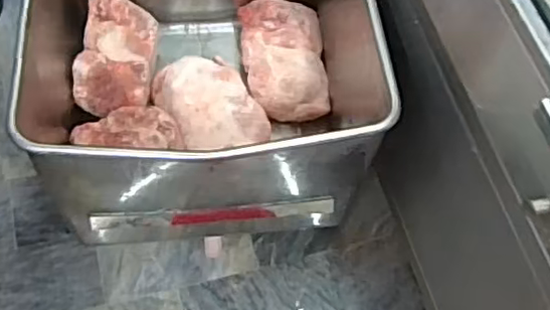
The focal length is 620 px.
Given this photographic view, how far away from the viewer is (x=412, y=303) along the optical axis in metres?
1.62

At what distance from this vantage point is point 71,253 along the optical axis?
1573mm

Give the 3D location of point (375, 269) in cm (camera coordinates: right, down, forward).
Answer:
(25.7, 29.4, 163.5)

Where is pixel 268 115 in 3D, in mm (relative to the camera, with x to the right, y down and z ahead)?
(-17, -98, 1508)

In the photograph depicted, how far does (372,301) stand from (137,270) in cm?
60.9

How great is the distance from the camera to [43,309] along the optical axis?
1.52 m

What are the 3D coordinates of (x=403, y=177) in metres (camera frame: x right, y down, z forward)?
(0.270, 0.047, 1.329)

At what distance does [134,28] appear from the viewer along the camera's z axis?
1.48 m

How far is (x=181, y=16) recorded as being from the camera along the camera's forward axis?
1648mm

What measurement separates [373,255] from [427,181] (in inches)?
17.30

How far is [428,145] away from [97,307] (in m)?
0.90

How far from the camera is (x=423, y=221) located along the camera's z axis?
1311mm

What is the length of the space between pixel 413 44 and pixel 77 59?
2.497ft

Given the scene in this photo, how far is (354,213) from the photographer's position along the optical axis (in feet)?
5.53

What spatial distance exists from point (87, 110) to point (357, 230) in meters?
0.77

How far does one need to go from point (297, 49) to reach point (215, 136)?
311 mm

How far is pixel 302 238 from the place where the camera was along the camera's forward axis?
1.66 metres

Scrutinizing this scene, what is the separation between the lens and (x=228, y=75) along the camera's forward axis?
4.935ft
